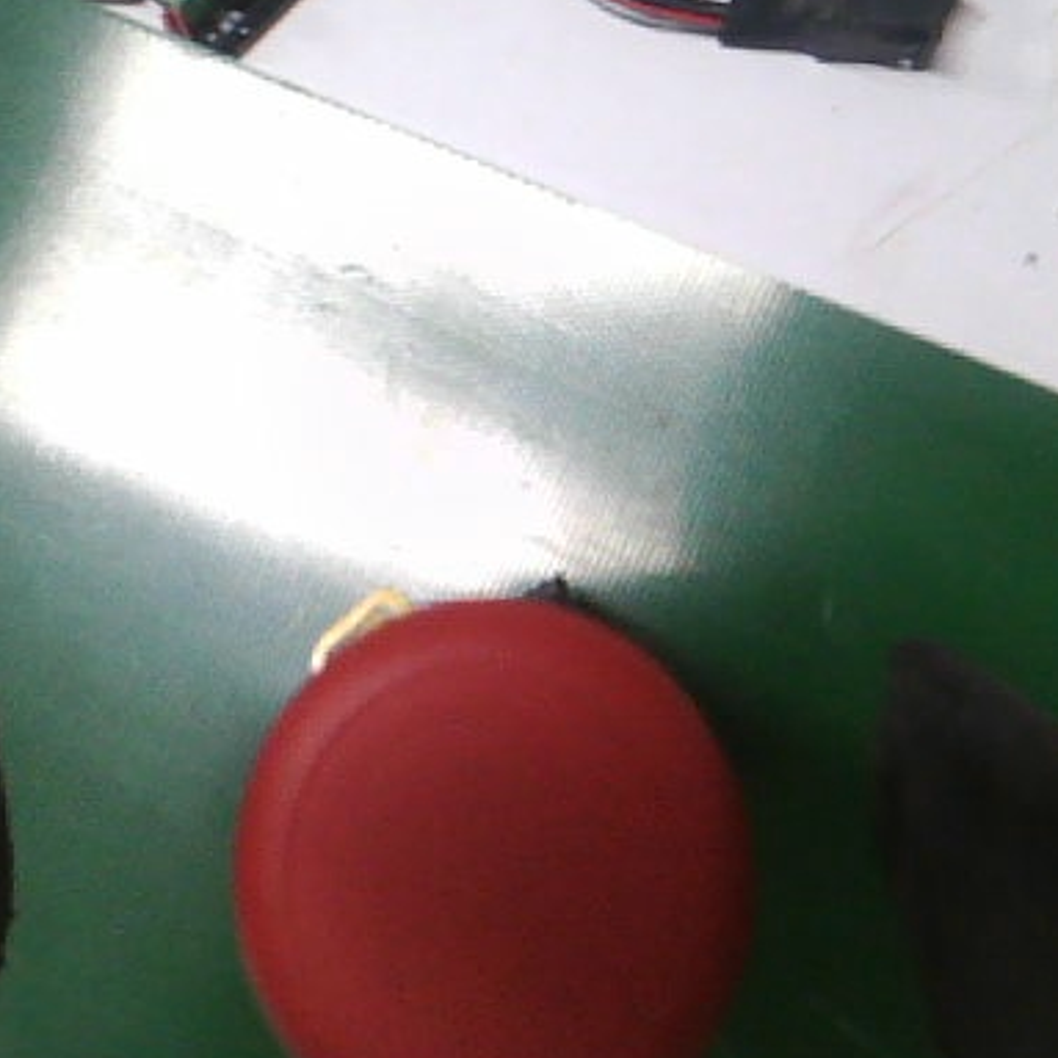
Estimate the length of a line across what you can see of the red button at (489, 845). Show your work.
Physical span ≈ 4.7 cm
Edge pixels: (238, 845), (747, 845)
Apparent span = 747 - 238 = 509 px
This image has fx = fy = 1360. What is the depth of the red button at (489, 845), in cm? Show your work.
Depth = focal length × physical span / apparent span = 1360 × 4.7 / 509 = 12.6 cm
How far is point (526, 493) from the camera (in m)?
0.177
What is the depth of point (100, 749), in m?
0.178
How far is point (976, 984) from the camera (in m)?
0.099
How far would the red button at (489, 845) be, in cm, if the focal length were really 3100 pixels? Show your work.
Depth = focal length × physical span / apparent span = 3100 × 4.7 / 509 = 28.6 cm
